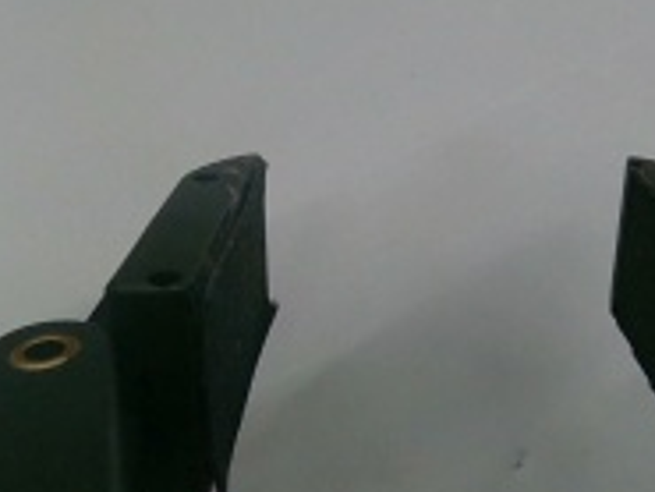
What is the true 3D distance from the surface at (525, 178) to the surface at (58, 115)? 3.6 inches
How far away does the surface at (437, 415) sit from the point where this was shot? 4.6 inches
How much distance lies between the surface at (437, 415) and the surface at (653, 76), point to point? 3.5 inches
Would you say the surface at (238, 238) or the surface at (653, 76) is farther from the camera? the surface at (653, 76)
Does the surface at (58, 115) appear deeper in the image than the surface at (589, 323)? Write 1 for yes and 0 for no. 1
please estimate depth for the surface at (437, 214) 5.4 inches
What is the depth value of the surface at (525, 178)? 5.5 inches
